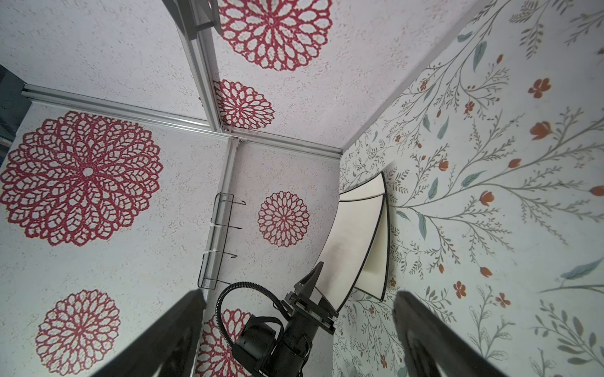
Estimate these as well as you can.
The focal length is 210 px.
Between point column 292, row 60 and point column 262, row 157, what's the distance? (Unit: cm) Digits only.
34.7
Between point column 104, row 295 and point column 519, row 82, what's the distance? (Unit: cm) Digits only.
87.8
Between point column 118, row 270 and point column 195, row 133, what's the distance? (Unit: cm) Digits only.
41.8
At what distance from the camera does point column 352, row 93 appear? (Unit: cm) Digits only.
50.7
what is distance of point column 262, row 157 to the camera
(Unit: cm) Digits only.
72.9
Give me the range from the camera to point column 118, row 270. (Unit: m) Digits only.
0.560
